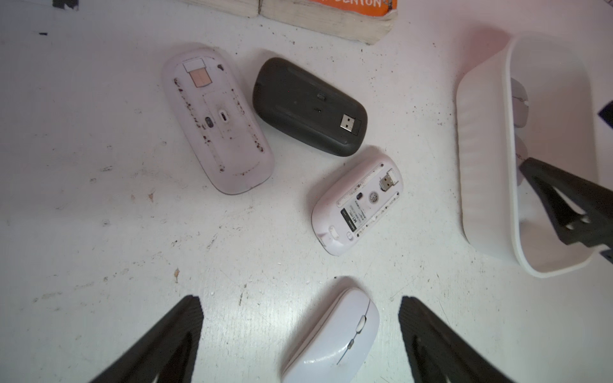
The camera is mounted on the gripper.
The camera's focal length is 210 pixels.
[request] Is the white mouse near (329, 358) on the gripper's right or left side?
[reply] Right
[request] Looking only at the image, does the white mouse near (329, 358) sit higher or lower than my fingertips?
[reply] Lower
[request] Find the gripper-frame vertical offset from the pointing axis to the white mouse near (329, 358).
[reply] 12.3 cm down
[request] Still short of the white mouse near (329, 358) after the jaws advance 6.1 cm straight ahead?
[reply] No
